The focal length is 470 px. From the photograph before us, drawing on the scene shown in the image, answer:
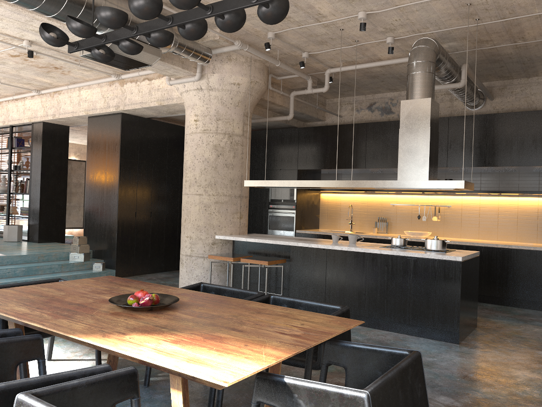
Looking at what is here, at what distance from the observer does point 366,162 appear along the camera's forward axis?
340 inches

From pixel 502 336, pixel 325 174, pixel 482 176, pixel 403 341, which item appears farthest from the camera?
pixel 325 174

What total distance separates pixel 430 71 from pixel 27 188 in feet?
29.7

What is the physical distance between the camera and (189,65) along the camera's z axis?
22.2ft

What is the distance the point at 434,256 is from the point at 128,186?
5.73 meters

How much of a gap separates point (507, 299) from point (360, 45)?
4.48 m

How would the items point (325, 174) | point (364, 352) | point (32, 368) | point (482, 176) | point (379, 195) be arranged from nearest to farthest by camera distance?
point (364, 352)
point (32, 368)
point (482, 176)
point (379, 195)
point (325, 174)

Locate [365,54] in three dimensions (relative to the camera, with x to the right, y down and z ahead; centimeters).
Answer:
(145, -228, 719)

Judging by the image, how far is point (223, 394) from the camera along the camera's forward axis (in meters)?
3.21

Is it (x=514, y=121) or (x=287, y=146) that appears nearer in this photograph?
(x=514, y=121)

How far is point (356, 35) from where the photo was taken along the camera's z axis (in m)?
6.43

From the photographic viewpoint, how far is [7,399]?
1.74 m

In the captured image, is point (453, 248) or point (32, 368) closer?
point (32, 368)

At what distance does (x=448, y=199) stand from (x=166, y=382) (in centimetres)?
673

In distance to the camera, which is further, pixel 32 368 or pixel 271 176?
pixel 271 176

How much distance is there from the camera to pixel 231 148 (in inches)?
285

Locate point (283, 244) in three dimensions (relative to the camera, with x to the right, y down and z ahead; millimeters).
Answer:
(176, 548, 6353)

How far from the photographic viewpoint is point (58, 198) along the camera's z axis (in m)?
10.2

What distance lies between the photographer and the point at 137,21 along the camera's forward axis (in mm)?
5128

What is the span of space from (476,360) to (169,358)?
3.61 meters

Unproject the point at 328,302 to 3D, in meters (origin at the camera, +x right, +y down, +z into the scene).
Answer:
(0.74, 1.25, 5.95)

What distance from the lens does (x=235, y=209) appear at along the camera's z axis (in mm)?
7303

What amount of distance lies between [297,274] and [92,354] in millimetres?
2791
